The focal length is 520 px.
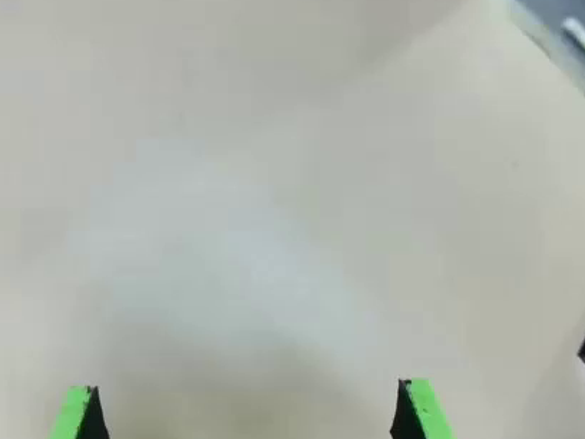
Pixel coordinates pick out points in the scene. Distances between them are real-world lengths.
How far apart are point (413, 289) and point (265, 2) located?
179mm

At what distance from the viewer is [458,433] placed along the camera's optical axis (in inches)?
10.53

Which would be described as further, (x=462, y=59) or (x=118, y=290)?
(x=462, y=59)

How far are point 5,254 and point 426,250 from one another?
218 mm

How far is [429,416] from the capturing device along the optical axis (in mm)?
113

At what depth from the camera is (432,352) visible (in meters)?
0.271

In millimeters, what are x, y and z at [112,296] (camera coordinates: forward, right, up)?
(234, -84, -36)

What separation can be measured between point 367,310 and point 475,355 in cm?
7.3

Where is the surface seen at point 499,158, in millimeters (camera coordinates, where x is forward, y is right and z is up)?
(305, 128, 39)

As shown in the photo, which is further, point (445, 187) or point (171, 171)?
point (445, 187)

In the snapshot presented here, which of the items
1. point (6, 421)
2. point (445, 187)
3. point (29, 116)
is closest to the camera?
point (6, 421)

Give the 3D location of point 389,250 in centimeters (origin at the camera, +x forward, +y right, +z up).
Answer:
(27.4, 5.1, -1.6)

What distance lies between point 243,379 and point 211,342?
0.024 metres

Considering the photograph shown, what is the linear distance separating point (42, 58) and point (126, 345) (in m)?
0.155

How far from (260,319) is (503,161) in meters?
0.178

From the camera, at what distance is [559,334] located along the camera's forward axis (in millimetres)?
297

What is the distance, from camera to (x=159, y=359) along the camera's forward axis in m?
0.235

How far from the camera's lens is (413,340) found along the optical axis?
0.270m

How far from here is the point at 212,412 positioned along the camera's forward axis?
23.6cm

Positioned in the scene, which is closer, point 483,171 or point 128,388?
point 128,388

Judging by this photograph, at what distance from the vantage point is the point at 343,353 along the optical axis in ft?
0.847

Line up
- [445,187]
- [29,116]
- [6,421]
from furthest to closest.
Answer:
1. [445,187]
2. [29,116]
3. [6,421]

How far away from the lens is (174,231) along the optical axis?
0.810ft
